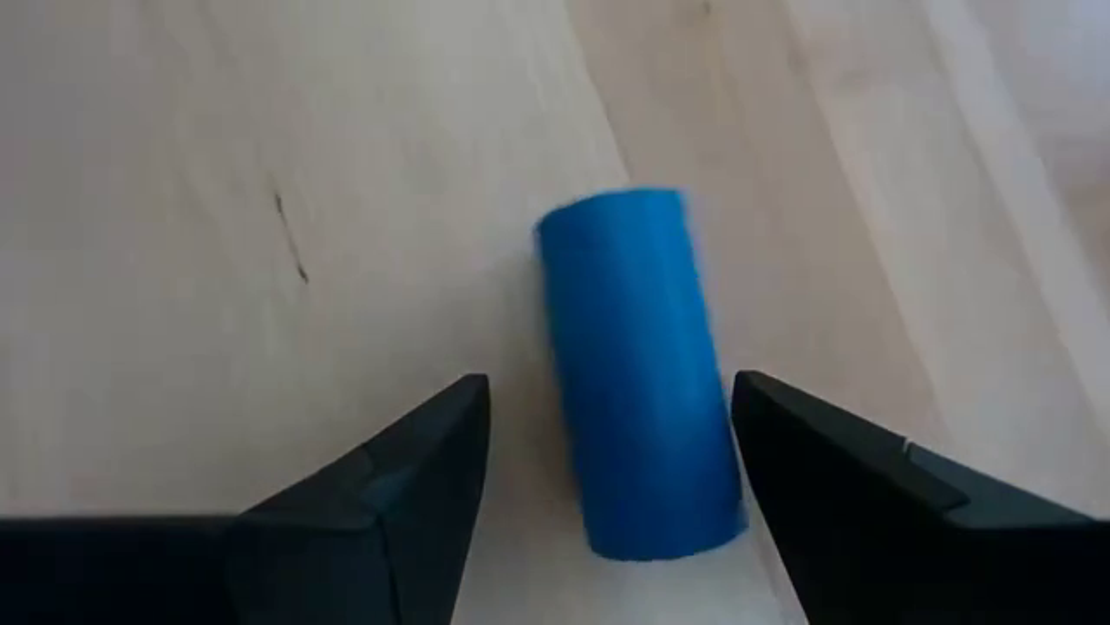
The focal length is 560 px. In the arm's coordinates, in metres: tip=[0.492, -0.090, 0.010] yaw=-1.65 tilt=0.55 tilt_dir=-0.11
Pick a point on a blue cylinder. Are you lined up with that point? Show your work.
Blue cylinder: at (635, 368)
Going straight down, the gripper lands at: (607, 403)
Offset right in the picture ≈ 0.003 m
Offset up in the picture ≈ 0.005 m
Picture right, in the arm's axes = (cos(yaw), sin(yaw)) = (cos(-1.65), sin(-1.65)) = (-0.079, -0.997)
Picture up, in the arm's axes = (-sin(yaw), cos(yaw)) = (0.997, -0.079)
Move = offset right × picture right + offset up × picture up = 0.003 × (-0.079, -0.997) + 0.005 × (0.997, -0.079) = (0.005, -0.003) m
New position = tip + move = (0.492, -0.090) + (0.005, -0.003) = (0.497, -0.093) m
Distance to move = √(0.005² + (-0.003)²) = 0.006 m
Lined up (within 0.02 m)? 0.006 < 0.02, so yes
